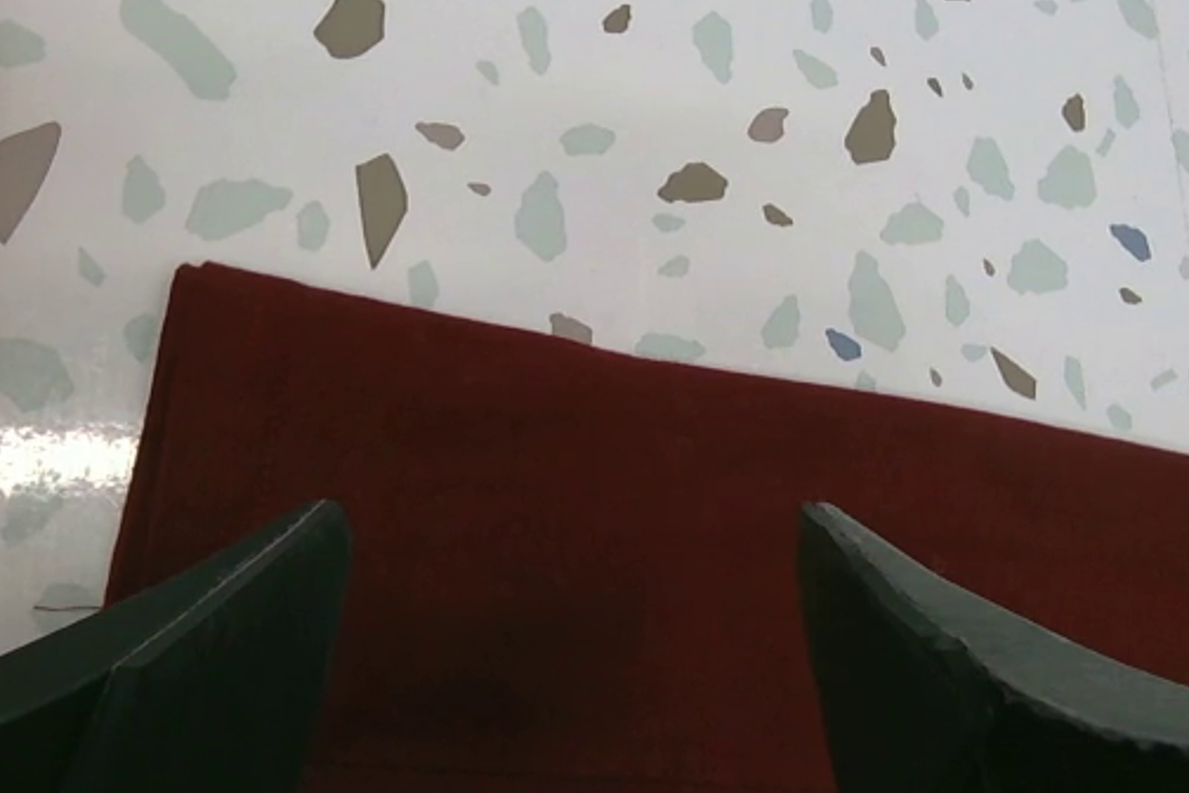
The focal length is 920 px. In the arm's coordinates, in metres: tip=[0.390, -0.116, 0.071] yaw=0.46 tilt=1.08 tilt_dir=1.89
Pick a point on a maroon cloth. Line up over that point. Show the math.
Maroon cloth: pixel (628, 553)
Spot straight below the gripper: (509, 537)
Gap right in the picture ≈ 0.027 m
Gap up in the picture ≈ -0.003 m
Picture right, in the arm's axes = (cos(yaw), sin(yaw)) = (cos(0.46), sin(0.46)) = (0.896, 0.444)
Picture up, in the arm's axes = (-sin(yaw), cos(yaw)) = (-0.444, 0.896)
Move = gap right × picture right + gap up × picture up = 0.027 × (0.896, 0.444) + (-0.003) × (-0.444, 0.896) = (0.026, 0.009) m
Goal = tip + move = (0.390, -0.116) + (0.026, 0.009) = (0.416, -0.107) m
Distance to move = √(0.026² + 0.009²) = 0.028 m
Lined up to begin with (within 0.02 m)? 0.028 ≥ 0.02, so no
